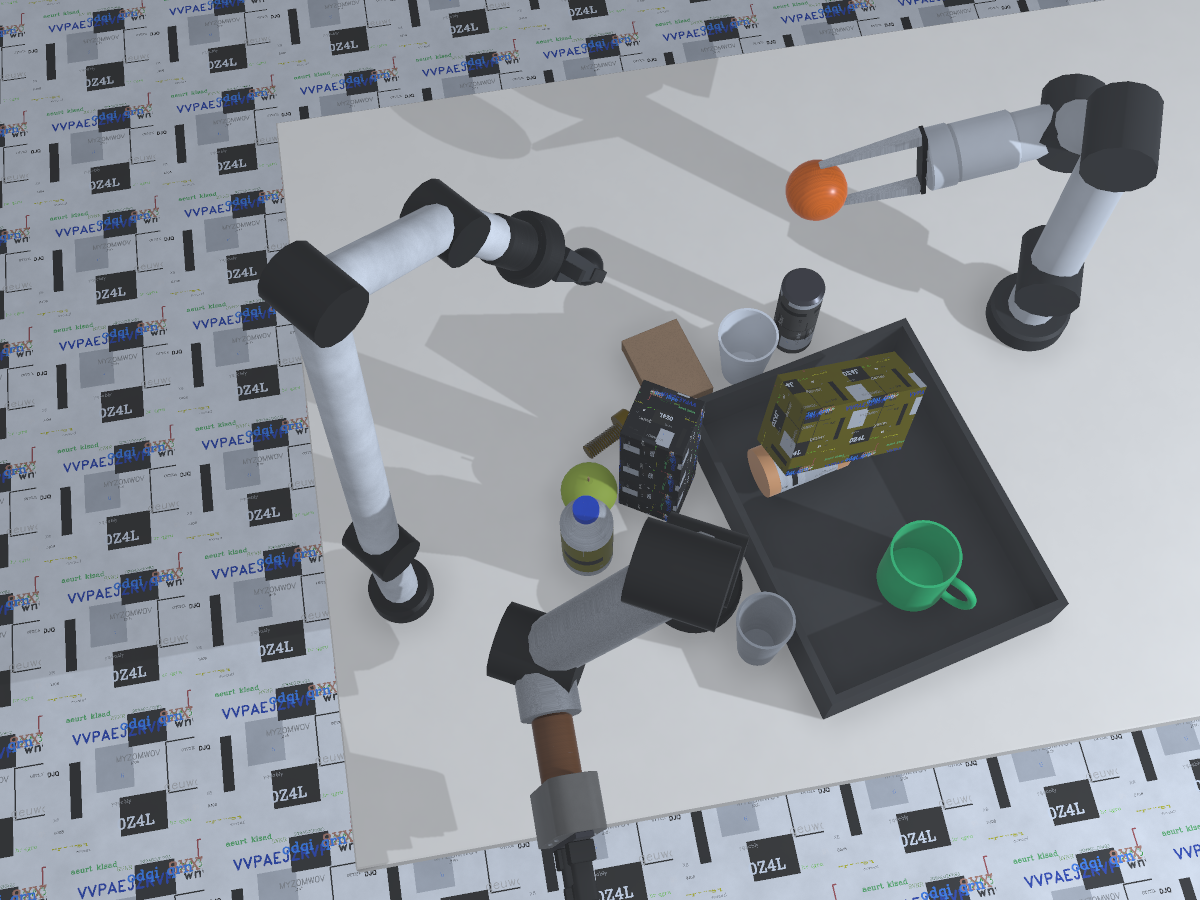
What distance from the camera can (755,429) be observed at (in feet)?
5.917

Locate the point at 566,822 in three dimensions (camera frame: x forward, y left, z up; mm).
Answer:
(1425, 33, -369)

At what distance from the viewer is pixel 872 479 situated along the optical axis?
1.776 metres

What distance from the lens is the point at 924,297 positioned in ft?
6.165

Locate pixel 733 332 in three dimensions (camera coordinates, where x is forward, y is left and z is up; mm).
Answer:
(1802, -167, 147)

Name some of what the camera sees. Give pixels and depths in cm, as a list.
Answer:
- bolt (607, 435): 177.5 cm
- mug (923, 565): 172.8 cm

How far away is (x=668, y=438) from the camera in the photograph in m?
1.568

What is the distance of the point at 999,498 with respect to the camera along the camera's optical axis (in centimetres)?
169.2

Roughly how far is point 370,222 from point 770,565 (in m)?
0.721

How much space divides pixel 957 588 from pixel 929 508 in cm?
14.6

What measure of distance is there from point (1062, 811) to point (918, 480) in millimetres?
907

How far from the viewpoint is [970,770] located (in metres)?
2.409

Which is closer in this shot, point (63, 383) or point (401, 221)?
point (401, 221)

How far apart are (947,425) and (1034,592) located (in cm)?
22.6

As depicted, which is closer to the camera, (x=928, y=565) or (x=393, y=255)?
(x=393, y=255)

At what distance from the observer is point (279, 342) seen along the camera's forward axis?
8.963ft

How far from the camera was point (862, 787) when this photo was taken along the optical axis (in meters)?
2.399

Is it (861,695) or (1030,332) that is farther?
(1030,332)
